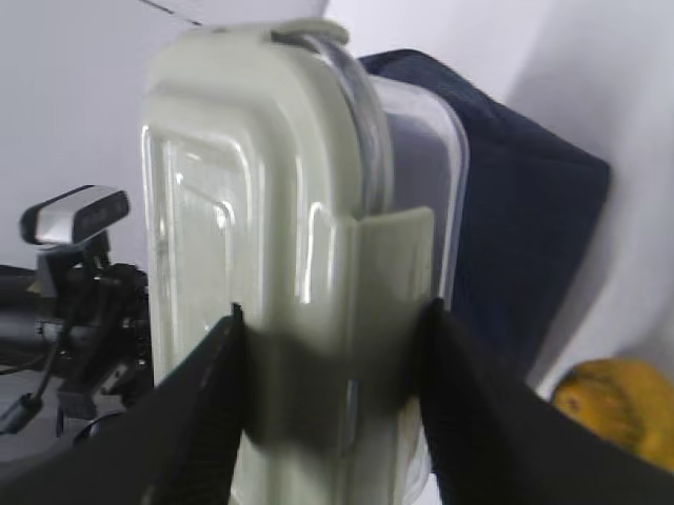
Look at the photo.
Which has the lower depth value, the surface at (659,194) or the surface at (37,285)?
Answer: The surface at (659,194)
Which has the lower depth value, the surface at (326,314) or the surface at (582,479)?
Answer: The surface at (582,479)
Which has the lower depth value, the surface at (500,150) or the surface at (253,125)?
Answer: The surface at (253,125)
